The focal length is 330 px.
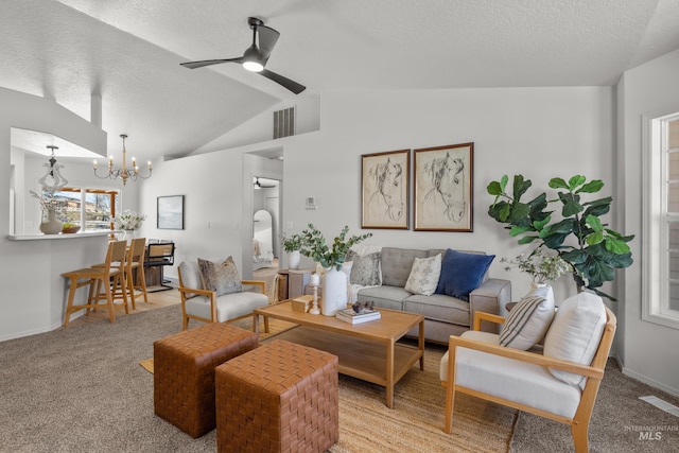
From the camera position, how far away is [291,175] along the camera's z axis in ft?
17.5

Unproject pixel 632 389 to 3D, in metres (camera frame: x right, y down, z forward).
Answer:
(2.20, 1.22, 2.47)

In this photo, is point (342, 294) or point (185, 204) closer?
point (342, 294)

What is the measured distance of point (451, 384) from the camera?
1.94 m

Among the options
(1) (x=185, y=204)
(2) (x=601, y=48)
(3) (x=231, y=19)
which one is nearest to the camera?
(2) (x=601, y=48)

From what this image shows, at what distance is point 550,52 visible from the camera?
8.95 feet

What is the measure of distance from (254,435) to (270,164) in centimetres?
544

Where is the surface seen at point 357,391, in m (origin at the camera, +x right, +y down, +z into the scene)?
(0.13, 1.22, 2.44)

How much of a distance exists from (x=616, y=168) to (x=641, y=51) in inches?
40.8

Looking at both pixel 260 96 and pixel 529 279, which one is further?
pixel 260 96

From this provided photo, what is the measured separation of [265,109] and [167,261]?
3328 mm

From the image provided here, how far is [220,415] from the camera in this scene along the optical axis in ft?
5.65

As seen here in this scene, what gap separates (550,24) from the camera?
2.36 meters

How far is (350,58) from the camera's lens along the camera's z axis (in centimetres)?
354

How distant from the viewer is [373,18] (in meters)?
2.69

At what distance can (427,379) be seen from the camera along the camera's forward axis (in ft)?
8.61

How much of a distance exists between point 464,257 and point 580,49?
2006 mm

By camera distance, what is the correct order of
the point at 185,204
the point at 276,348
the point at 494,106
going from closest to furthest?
the point at 276,348
the point at 494,106
the point at 185,204

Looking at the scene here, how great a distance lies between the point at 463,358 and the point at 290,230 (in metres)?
3.83

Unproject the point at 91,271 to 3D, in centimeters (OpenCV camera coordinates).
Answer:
(-306, 55, 407)

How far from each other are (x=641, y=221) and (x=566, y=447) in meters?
1.92

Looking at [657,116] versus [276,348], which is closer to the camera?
[276,348]

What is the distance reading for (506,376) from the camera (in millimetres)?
1801
